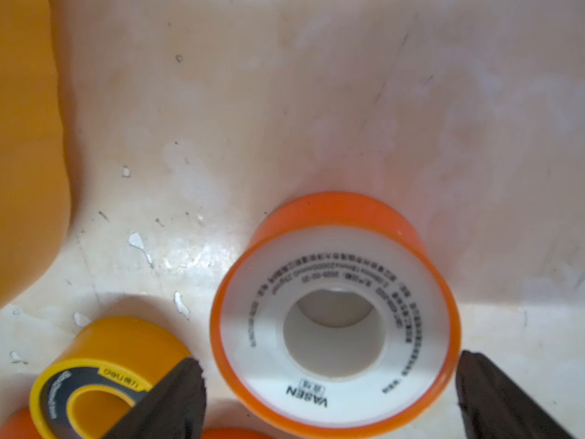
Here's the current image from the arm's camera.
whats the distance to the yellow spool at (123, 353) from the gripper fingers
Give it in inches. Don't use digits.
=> Three inches
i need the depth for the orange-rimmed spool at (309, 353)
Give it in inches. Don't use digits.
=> Four inches
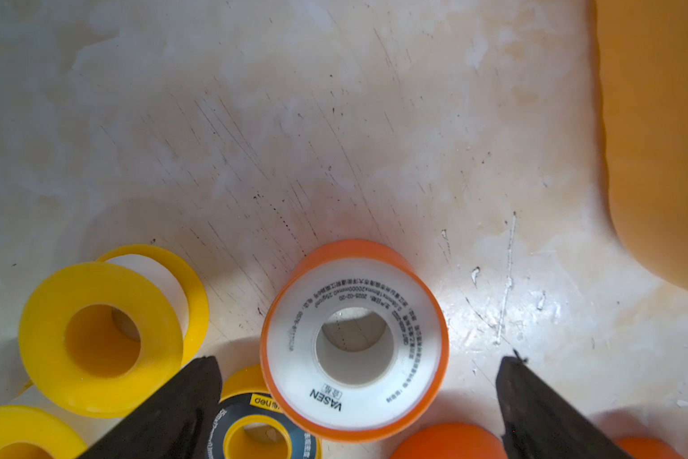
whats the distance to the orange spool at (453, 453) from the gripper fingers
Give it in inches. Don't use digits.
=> Three inches
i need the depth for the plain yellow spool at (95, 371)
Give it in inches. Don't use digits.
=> Four inches
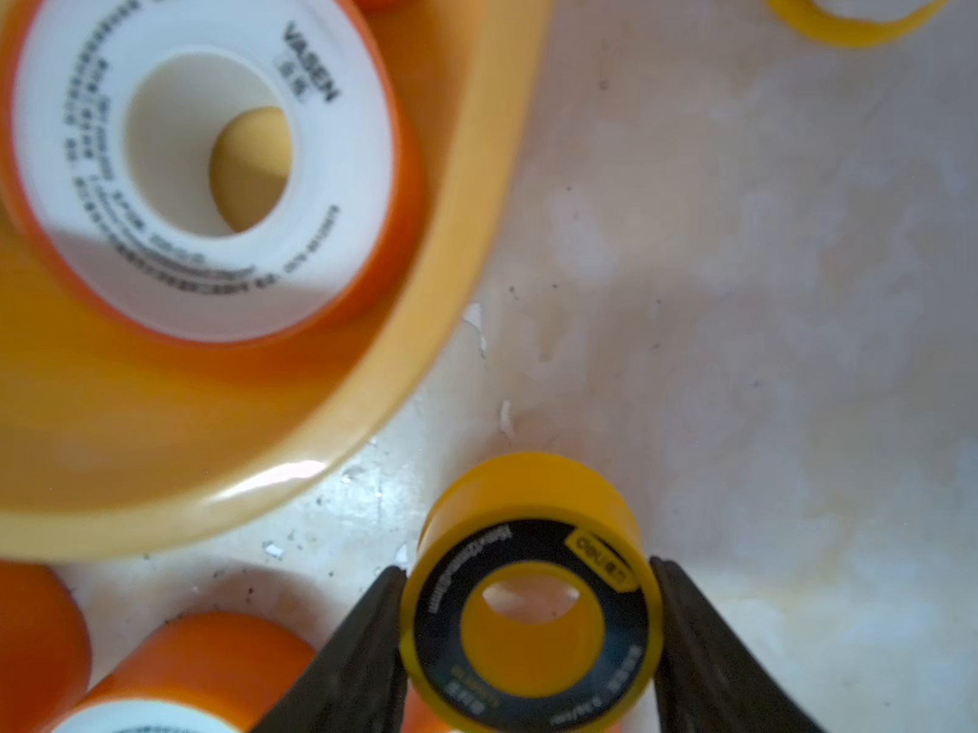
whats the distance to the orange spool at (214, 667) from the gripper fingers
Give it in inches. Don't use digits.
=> Three inches
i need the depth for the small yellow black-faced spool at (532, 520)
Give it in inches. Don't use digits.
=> Three inches
